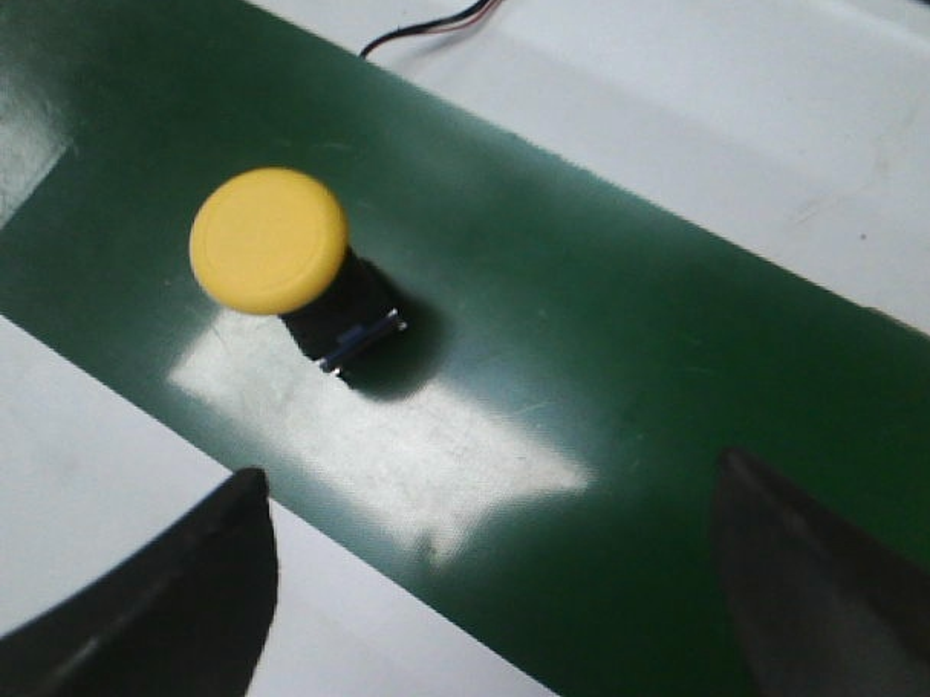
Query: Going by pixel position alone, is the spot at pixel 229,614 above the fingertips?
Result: no
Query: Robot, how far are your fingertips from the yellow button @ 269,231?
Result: approximately 9.3 centimetres
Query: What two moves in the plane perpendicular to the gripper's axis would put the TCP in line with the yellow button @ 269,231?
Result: left: 5.3 centimetres, then up: 2.7 centimetres
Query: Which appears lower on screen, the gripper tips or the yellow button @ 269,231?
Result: the gripper tips
